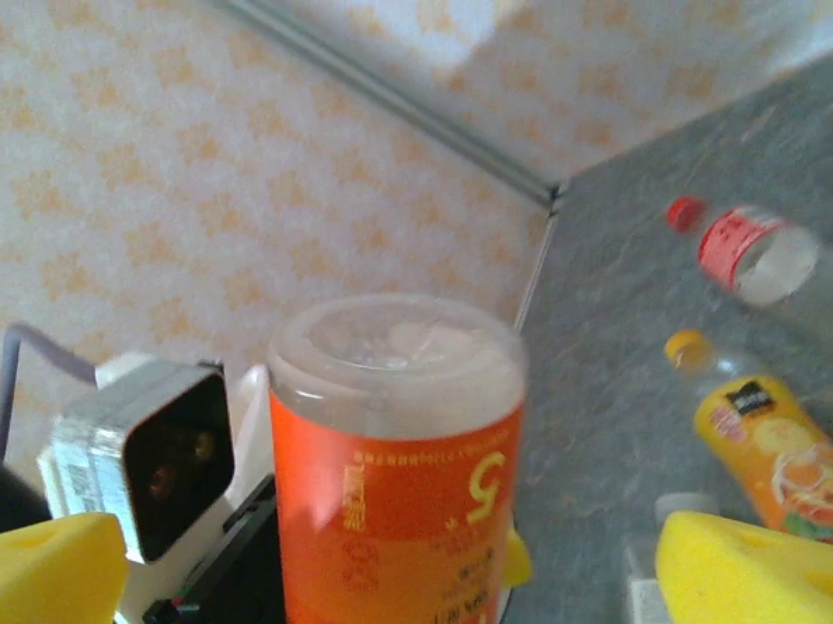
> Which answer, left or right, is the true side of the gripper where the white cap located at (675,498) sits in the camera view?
right
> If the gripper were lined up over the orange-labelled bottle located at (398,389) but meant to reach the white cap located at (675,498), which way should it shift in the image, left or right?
right
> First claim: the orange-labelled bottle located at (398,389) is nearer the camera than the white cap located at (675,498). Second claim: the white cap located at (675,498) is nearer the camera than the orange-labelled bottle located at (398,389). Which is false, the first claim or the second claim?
the second claim
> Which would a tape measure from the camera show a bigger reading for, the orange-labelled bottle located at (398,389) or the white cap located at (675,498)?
the white cap
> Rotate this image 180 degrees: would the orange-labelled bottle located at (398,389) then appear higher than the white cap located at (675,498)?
no
